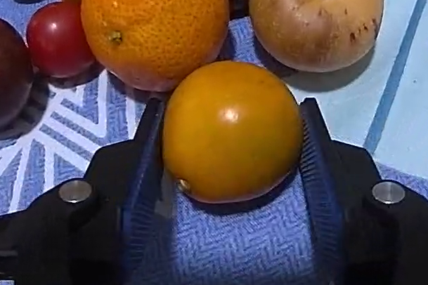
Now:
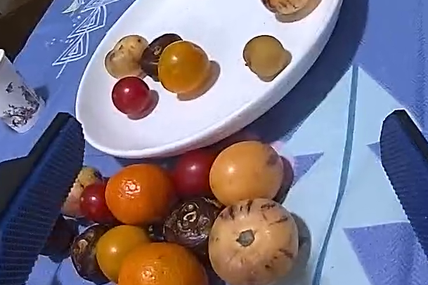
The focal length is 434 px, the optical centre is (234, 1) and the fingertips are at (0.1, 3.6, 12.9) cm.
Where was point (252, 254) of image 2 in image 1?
[336, 8]
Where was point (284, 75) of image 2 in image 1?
out of view
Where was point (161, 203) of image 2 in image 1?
out of view
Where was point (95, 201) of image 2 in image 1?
out of view
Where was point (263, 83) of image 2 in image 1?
out of view
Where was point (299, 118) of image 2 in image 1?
out of view
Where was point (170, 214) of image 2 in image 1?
out of view
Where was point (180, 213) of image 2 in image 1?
out of view
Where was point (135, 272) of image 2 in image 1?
out of view
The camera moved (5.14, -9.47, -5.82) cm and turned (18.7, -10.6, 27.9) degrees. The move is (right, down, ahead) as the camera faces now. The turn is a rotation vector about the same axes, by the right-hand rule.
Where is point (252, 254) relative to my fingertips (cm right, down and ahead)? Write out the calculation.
In image 1: (336, 8)
Lens distortion: significant, but it mostly cancels in the depth
Without the rotation = (336, 8) rotated by (-18.7, 10.6, -27.9) degrees = (456, 79)
Parallax in x = 456 − 252 = 204 px
Pixels from centre = 456 − 234 = 222 px
Depth = (focal length × move right − pixels from centre × move ahead) ÷ parallax = (434 × 5.14 − 222 × (-5.82)) ÷ 204 = (2230.76 − (-1292.04)) ÷ 204 = 3522.8 ÷ 204 = 17.3 cm
Right of the camera ≈ 0.8 cm
Down from the camera ≈ 11.5 cm
From the fingertips = (right, down, depth) − fingertips = (0.8, 11.5, 17.3) − (0.1, 3.6, 12.9) = (0.7, 7.9, 4.4) cm
If I closed now, would that point be between the fingertips? no
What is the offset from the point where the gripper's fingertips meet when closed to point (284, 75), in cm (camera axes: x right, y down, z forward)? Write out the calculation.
In image 1: out of view, so can't triangulate
Depth ≈ 23.8 cm
Right of the camera = (x − centre x) × depth ÷ focal length = (284 − 234) × 23.8 ÷ 434 = 2.7 cm
Down from the camera = (y − centre y) × depth ÷ focal length = (75 − 1) × 23.8 ÷ 434 = 4.1 cm
From the fingertips = (right, down, depth) − fingertips = (2.7, 4.1, 23.8) − (0.1, 3.6, 12.9) = (2.6, 0.5, 10.9) cm
If I closed now, would that point be between the fingertips? no
